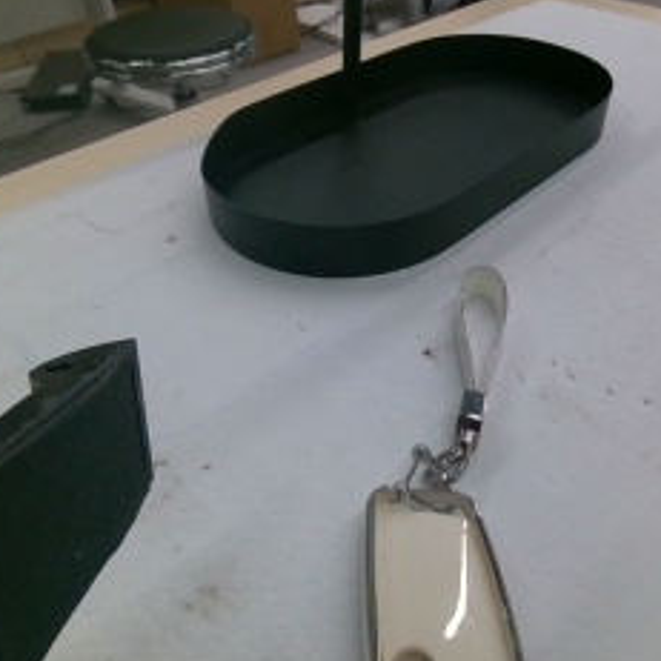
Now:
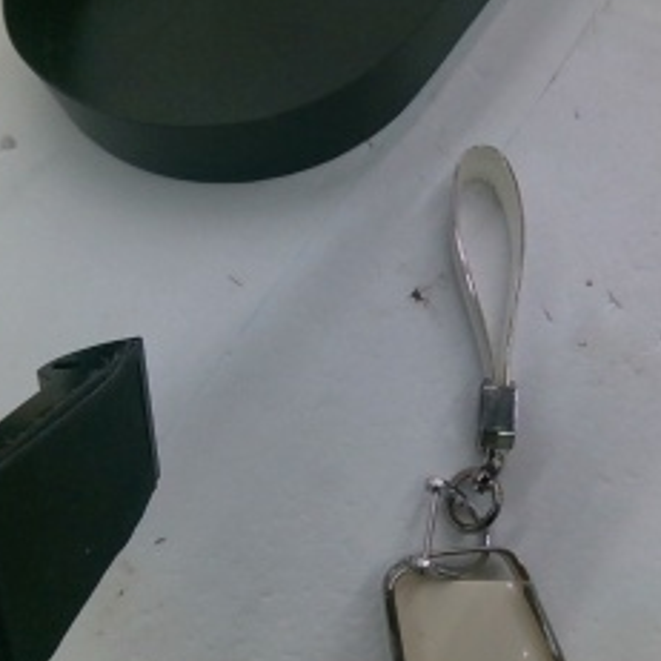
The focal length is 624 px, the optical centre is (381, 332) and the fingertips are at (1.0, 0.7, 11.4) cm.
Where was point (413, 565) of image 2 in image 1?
[391, 488]
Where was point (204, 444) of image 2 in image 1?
[255, 416]
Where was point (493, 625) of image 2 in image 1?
[449, 547]
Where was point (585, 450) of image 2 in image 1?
[537, 458]
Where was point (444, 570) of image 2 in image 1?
[416, 502]
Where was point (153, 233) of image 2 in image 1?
[251, 296]
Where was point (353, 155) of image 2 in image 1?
[398, 274]
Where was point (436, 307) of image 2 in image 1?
[440, 361]
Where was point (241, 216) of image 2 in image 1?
[314, 295]
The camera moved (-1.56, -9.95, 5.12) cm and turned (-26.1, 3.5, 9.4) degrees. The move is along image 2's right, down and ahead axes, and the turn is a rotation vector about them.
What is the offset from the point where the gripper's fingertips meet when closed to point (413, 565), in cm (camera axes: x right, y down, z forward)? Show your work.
In image 1: (391, 488)
Lens distortion: small
Without the rotation = (391, 488) rotated by (26.1, -3.5, -9.4) degrees = (354, 199)
Shift in y = 199 - 565 = -366 px
Pixels from centre = 199 - 332 = -133 px
Depth = (focal length * move down - pixels from centre * move ahead) / shift = (624 * (-9.95) - (-133) * 5.12) / (-366) = (-6208.8 - (-680.96)) / (-366) = -5527.84 / (-366) = 15.1 cm
Right of the camera = (x - centre x) * depth / focal length = (413 - 381) * 15.1 / 624 = 0.8 cm
Down from the camera = (y - centre y) * depth / focal length = (565 - 332) * 15.1 / 624 = 5.6 cm
From the fingertips = (right, down, depth) - fingertips = (0.8, 5.6, 15.1) - (1.0, 0.7, 11.4) = (-0.2, 4.9, 3.7) cm
Between the fingers? no
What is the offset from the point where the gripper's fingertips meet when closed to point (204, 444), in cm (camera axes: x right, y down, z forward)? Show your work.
In image 1: (255, 416)
Lens distortion: small
Without the rotation = (255, 416) rotated by (26.1, -3.5, -9.4) degrees = (201, 149)
Shift in y = 149 - 444 = -295 px
Pixels from centre = 149 - 332 = -183 px
Depth = (focal length * move down - pixels from centre * move ahead) / shift = (624 * (-9.95) - (-183) * 5.12) / (-295) = (-6208.8 - (-936.96)) / (-295) = -5271.84 / (-295) = 17.9 cm
Right of the camera = (x - centre x) * depth / focal length = (204 - 381) * 17.9 / 624 = -5.1 cm
Down from the camera = (y - centre y) * depth / focal length = (444 - 332) * 17.9 / 624 = 3.2 cm
From the fingertips = (right, down, depth) - fingertips = (-5.1, 3.2, 17.9) - (1.0, 0.7, 11.4) = (-6.1, 2.5, 6.5) cm
Between the fingers? no
